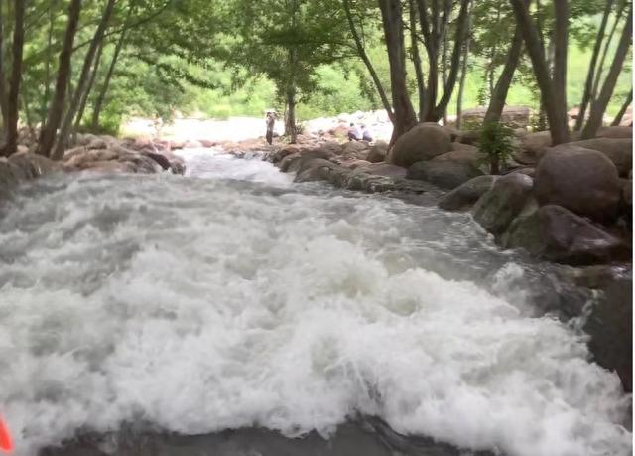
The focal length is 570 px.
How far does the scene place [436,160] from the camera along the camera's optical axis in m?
8.26

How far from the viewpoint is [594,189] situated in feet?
15.3

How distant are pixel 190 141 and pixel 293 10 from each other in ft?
30.5

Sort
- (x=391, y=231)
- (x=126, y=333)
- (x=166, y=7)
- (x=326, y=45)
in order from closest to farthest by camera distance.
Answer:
(x=126, y=333)
(x=391, y=231)
(x=166, y=7)
(x=326, y=45)

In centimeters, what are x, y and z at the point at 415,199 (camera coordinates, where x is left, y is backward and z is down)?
(-120, -703, -35)

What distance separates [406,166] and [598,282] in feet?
17.4

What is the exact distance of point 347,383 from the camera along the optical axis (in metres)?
3.03

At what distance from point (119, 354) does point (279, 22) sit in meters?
13.7

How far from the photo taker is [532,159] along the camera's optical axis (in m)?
8.43

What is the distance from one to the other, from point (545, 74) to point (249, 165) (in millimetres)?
9136

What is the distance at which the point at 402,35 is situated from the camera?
1091 centimetres

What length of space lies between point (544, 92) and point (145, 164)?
751cm

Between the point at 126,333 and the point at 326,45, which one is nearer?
the point at 126,333

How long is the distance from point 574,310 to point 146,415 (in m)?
2.70

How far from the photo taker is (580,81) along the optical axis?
1180 centimetres

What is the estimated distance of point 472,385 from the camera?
3.03 m

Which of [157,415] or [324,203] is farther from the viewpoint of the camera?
[324,203]

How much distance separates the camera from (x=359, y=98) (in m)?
25.8

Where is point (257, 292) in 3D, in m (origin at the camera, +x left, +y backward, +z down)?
(0.42, -3.96, 0.45)

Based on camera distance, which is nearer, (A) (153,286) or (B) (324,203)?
(A) (153,286)

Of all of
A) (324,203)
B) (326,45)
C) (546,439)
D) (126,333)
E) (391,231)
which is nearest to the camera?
(546,439)

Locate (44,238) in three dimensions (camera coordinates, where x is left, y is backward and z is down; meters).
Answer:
(2.43, -5.07, 0.10)

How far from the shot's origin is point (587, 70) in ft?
31.8
